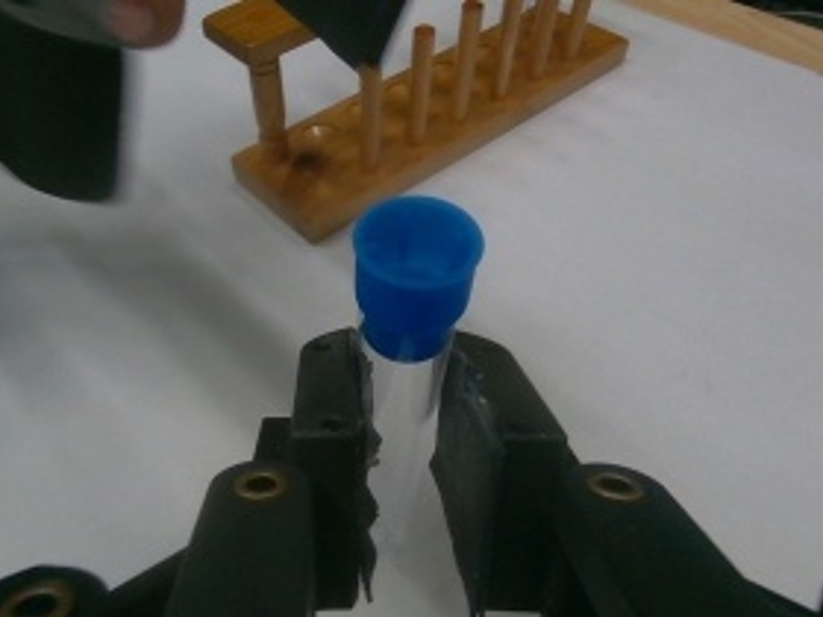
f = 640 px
<question>How wide does the hand have to open to take the blue cap in mm?</question>
<answer>approximately 12 mm</answer>
